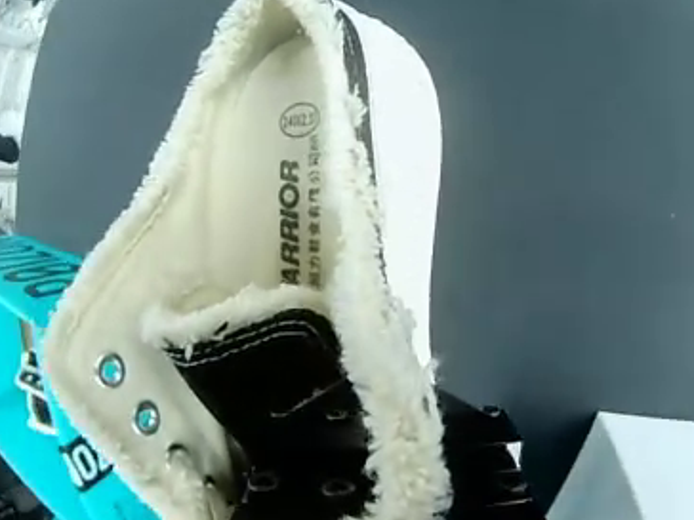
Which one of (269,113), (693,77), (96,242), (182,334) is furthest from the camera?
(96,242)

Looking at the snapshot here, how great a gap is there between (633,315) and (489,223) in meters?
0.131

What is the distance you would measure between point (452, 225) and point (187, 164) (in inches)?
7.99

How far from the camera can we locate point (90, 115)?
0.389 meters

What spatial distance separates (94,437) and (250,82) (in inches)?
4.41

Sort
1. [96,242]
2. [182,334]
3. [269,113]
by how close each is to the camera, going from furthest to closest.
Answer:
[96,242] > [269,113] > [182,334]

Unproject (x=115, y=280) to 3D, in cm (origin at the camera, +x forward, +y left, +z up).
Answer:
(9.1, 5.9, -0.6)

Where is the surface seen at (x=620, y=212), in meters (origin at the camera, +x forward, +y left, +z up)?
(0.231, -0.188, 0.030)

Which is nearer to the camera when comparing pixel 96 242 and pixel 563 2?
pixel 563 2

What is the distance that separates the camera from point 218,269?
11.2cm

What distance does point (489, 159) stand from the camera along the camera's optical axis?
0.258m

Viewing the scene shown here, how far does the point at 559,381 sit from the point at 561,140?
178mm

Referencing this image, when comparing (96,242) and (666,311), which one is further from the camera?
(96,242)

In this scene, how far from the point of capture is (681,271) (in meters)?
0.219

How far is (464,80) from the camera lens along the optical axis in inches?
10.00

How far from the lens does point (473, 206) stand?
0.266 meters

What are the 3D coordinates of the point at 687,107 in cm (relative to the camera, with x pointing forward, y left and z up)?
(19.9, -24.6, 10.8)

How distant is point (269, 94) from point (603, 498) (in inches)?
11.92

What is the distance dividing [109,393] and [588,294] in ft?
0.921

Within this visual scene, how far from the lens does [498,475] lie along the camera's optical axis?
0.231 ft

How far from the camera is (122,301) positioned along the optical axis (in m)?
0.091

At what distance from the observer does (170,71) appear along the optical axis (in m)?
0.338

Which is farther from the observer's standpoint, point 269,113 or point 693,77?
point 693,77
